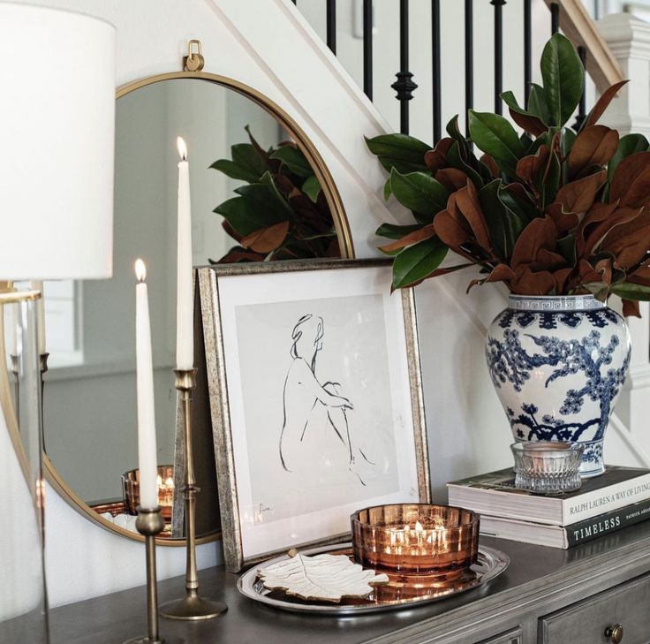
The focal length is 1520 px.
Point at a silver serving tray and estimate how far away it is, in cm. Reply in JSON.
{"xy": [380, 594], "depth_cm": 194.2}
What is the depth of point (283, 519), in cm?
215.5
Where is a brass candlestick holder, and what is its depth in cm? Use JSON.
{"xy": [190, 493], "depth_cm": 193.7}
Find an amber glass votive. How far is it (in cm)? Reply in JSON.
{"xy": [415, 538], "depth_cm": 200.3}
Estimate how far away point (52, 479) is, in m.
1.959
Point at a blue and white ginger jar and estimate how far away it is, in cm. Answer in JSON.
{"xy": [560, 369], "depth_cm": 232.0}
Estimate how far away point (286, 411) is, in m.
2.183
